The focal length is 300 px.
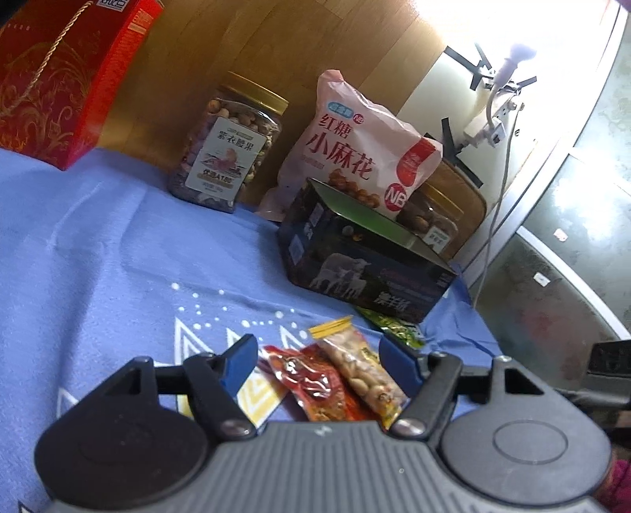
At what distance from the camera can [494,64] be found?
39.1 centimetres

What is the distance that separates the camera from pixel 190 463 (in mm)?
46

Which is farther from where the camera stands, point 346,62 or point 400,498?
point 346,62

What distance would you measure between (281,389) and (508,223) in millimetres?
686

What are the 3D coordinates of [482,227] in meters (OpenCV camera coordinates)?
(0.407, -0.109, 0.660)

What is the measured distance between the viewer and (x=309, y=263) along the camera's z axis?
0.914 feet

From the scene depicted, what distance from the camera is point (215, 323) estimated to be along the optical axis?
0.18 meters

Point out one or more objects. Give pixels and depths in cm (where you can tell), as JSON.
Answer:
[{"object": "red packet", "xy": [311, 385], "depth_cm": 17.4}, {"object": "blue cloth", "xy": [118, 252], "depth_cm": 16.3}, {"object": "pink bag", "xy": [355, 150], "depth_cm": 36.4}, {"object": "clear peanut packet", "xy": [363, 367]}, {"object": "red gift box", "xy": [59, 79]}]

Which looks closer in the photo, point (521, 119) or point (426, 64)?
point (426, 64)

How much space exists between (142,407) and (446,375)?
0.288 ft

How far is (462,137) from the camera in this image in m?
0.48

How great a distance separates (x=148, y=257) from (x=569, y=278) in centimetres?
73.0

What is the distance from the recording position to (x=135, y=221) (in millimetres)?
202

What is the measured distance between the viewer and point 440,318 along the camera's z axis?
0.42m

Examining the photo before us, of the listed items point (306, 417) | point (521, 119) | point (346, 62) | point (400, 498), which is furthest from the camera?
point (521, 119)

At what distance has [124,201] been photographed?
0.21 meters

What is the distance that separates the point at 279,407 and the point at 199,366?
8.8cm

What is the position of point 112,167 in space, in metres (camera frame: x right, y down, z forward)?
(-0.227, -0.111, 0.242)
